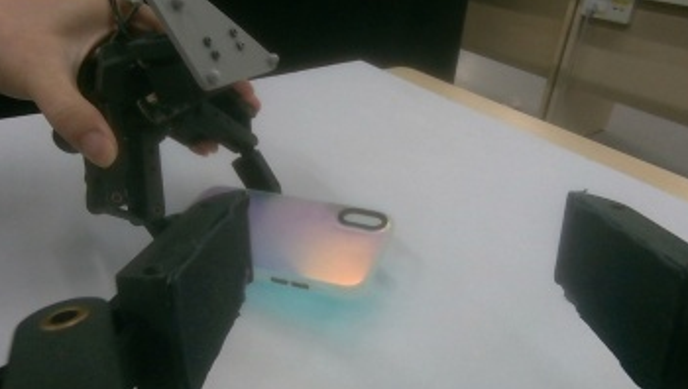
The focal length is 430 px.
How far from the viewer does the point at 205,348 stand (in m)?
0.075

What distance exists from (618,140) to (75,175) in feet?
7.367

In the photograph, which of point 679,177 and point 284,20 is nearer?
point 679,177

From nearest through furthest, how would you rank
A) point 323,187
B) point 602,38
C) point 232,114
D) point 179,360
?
1. point 179,360
2. point 232,114
3. point 323,187
4. point 602,38

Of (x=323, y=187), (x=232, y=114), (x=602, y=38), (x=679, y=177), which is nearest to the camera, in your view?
(x=232, y=114)

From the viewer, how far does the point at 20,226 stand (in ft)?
1.061

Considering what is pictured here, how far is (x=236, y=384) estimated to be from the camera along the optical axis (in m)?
0.219

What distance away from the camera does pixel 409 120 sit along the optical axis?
1.649 ft

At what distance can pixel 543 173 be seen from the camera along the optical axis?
40.5cm

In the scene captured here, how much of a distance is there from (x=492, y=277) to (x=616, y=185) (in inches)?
7.98

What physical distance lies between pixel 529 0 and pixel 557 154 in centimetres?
148.2

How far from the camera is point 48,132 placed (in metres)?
0.449

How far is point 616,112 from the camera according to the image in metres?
2.103

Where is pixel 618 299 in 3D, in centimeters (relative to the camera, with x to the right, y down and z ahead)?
(5.3, 2.0, 7.9)

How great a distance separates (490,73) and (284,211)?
2.668 m

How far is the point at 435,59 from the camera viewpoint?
1.524 m

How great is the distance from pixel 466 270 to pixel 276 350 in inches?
5.42

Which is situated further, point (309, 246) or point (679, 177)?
point (679, 177)

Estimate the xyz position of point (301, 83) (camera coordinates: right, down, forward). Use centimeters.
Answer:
(-5.8, -15.5, 59.5)

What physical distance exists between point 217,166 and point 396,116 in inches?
8.62

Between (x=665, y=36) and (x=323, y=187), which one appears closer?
(x=323, y=187)

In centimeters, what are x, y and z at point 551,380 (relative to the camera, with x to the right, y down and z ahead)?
(11.0, 9.8, 22.1)

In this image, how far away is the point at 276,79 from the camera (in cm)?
60.7
